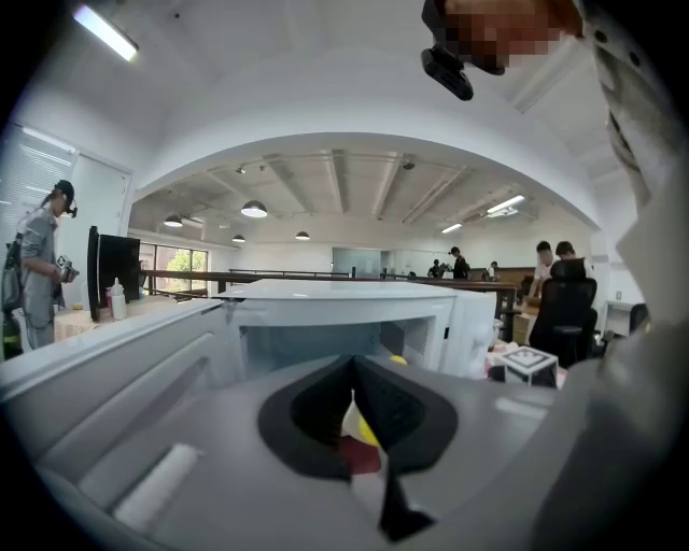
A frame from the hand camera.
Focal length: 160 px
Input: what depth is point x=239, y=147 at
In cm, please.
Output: 108.7 cm
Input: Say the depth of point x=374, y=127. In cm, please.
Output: 102.1 cm
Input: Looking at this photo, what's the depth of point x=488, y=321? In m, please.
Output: 0.237 m
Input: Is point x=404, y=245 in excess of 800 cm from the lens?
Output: Nope
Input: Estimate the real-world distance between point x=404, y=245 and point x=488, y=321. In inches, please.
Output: 181.7 in
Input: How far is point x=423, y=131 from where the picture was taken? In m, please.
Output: 1.015 m
